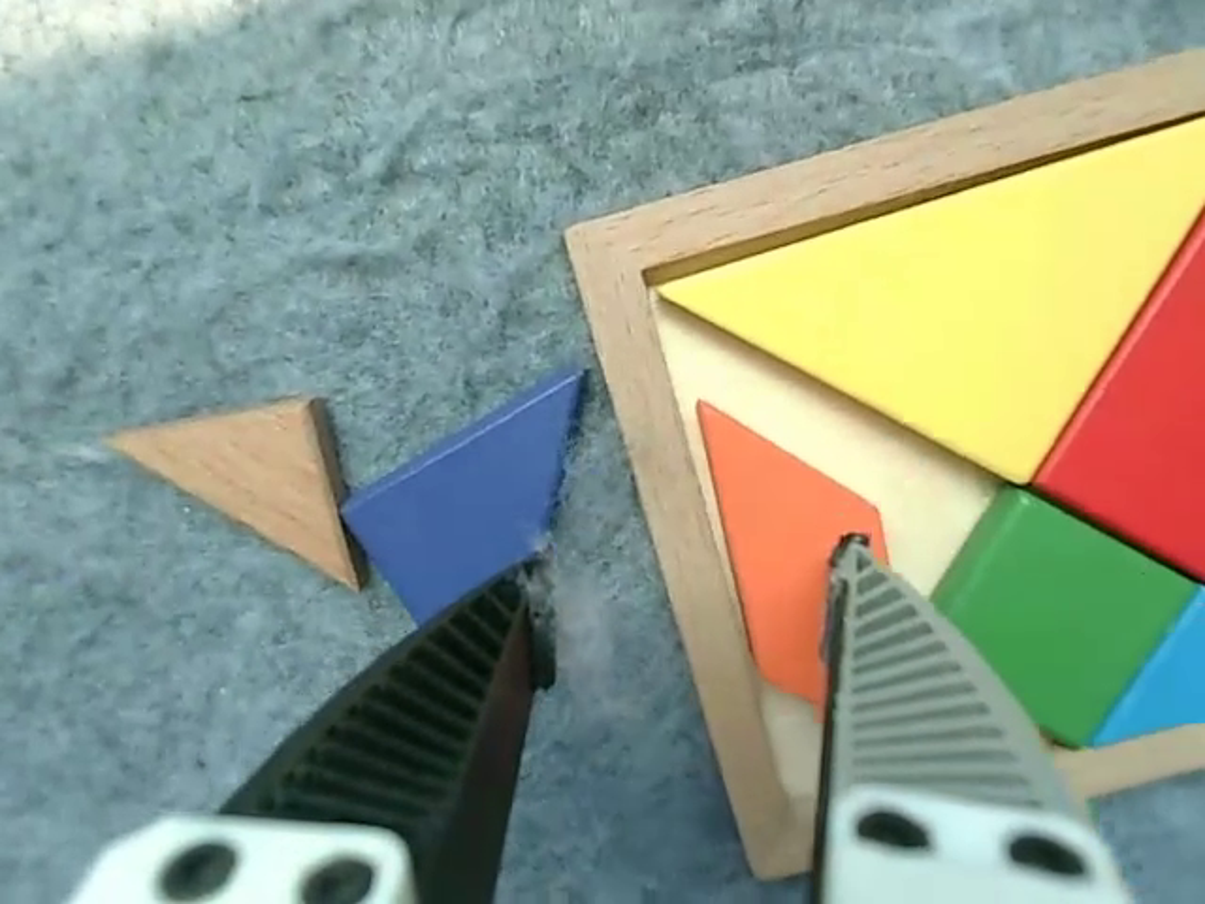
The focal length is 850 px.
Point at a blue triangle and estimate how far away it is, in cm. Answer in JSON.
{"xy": [473, 498], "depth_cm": 13.8}
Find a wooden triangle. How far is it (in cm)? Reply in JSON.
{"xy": [255, 481], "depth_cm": 13.8}
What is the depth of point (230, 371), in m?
0.143
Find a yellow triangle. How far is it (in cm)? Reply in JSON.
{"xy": [961, 311], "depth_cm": 13.3}
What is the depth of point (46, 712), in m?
0.152
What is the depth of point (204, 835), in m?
0.074
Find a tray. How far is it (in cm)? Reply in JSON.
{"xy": [612, 360], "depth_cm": 13.4}
